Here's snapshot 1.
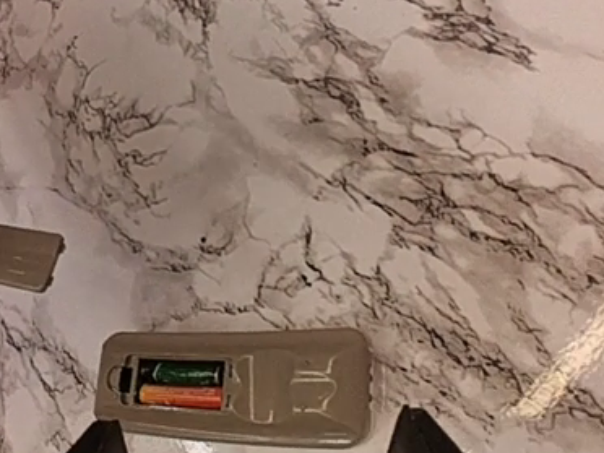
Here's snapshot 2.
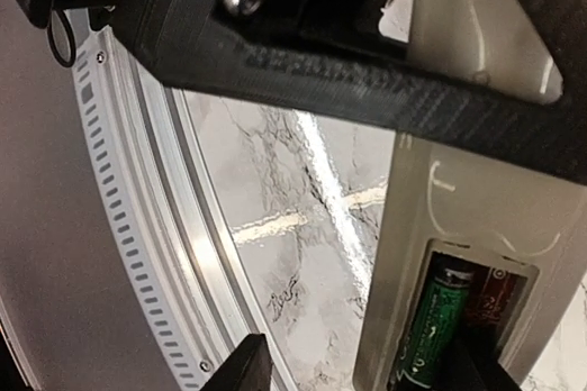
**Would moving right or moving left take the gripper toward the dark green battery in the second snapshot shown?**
right

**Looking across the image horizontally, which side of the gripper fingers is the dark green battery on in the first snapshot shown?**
left

